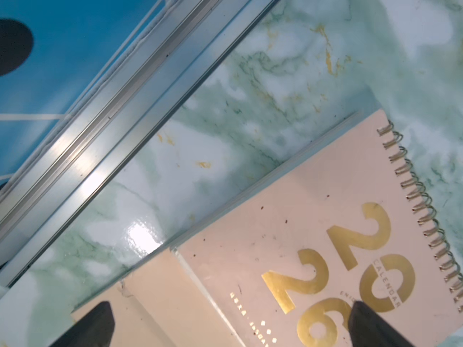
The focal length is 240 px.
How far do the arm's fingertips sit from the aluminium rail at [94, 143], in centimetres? Roughly 14.1 cm
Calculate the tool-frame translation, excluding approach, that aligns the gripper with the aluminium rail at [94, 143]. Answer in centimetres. 9.4 cm left, 3.2 cm up
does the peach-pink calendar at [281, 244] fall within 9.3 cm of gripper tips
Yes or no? Yes
